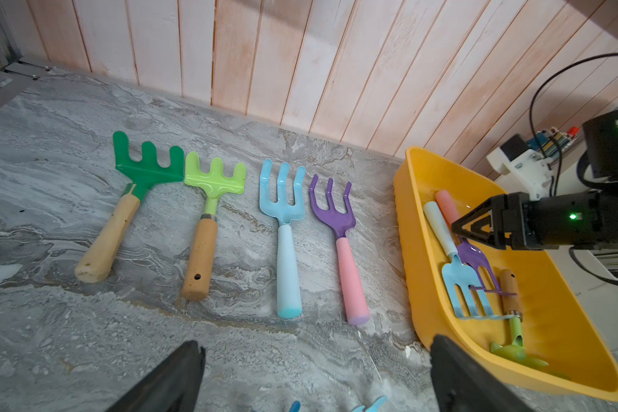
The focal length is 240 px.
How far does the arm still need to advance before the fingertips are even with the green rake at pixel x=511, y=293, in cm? It's 20.2 cm.
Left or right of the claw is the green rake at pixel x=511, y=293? Right, judging by the image.
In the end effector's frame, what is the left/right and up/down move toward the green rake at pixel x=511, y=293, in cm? You'd move 29.3 cm right and 17.3 cm down.
